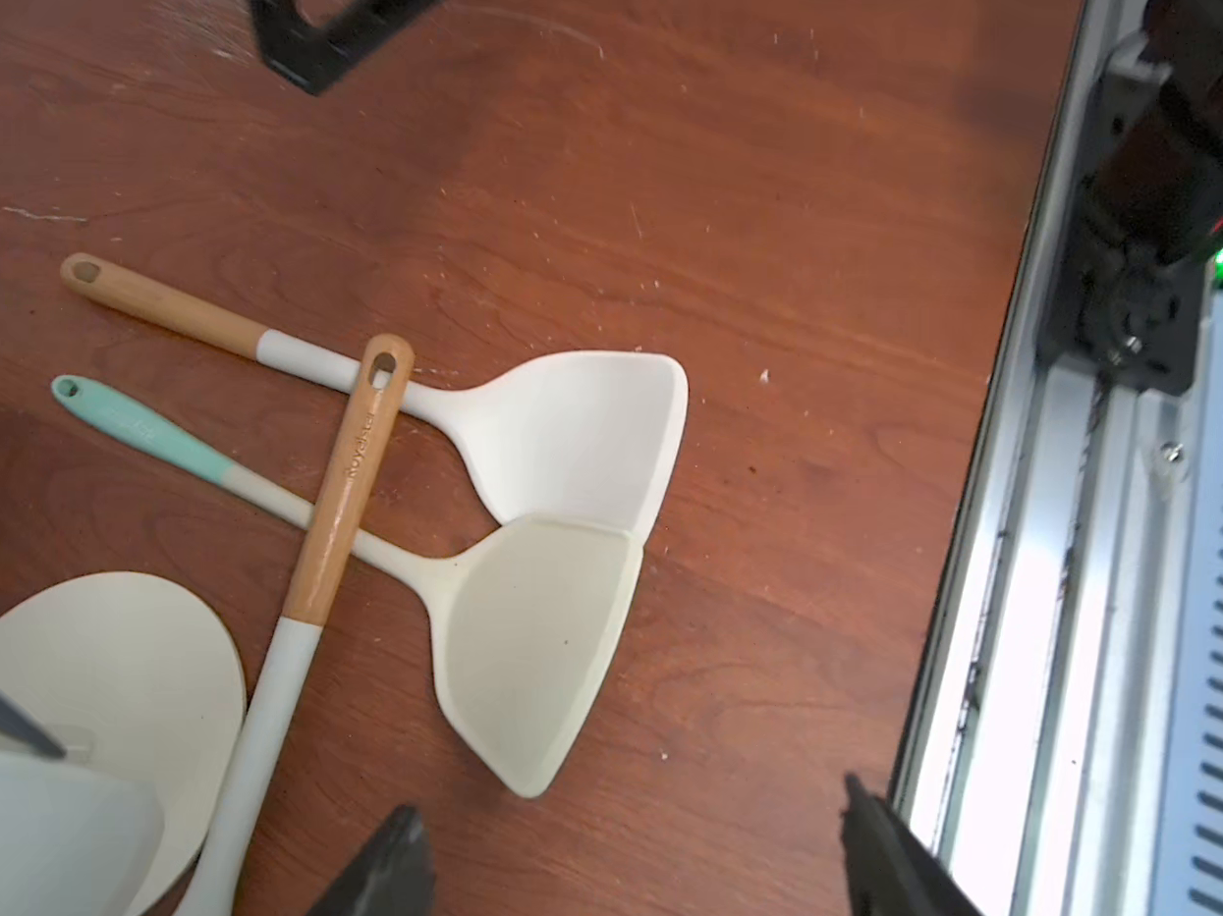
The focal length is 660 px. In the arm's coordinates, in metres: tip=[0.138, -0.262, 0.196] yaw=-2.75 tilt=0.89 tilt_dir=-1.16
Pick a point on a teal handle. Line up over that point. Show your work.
Teal handle: at (123, 417)
Where the gripper would land: (655, 786)
Offset right in the picture ~ -0.256 m
Offset up in the picture ~ 0.152 m
Picture right, in the arm's axes = (cos(yaw), sin(yaw)) = (cos(-2.75), sin(-2.75)) = (-0.924, -0.382)
Picture up, in the arm's axes = (-sin(yaw), cos(yaw)) = (0.382, -0.924)
Move = offset right * picture right + offset up * picture up = -0.256 * (-0.924, -0.382) + 0.152 * (0.382, -0.924) = (0.295, -0.043) m
New position = tip + move = (0.138, -0.262) + (0.295, -0.043) = (0.433, -0.305) m
Distance to move = sqrt(0.295**2 + (-0.043)**2) = 0.298 m
Lined up to begin with (within 0.02 m)? 0.298 >= 0.02, so no
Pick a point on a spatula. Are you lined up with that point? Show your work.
Spatula: at (569, 434)
Where the gripper would land: (655, 786)
Offset right in the picture ~ -0.037 m
Offset up in the picture ~ 0.135 m
Picture right, in the arm's axes = (cos(yaw), sin(yaw)) = (cos(-2.75), sin(-2.75)) = (-0.924, -0.382)
Picture up, in the arm's axes = (-sin(yaw), cos(yaw)) = (0.382, -0.924)
Move = offset right * picture right + offset up * picture up = -0.037 * (-0.924, -0.382) + 0.135 * (0.382, -0.924) = (0.086, -0.111) m
New position = tip + move = (0.138, -0.262) + (0.086, -0.111) = (0.224, -0.373) m
Distance to move = sqrt(0.086**2 + (-0.111)**2) = 0.140 m
Lined up (within 0.02 m)? 0.140 >= 0.02, so no
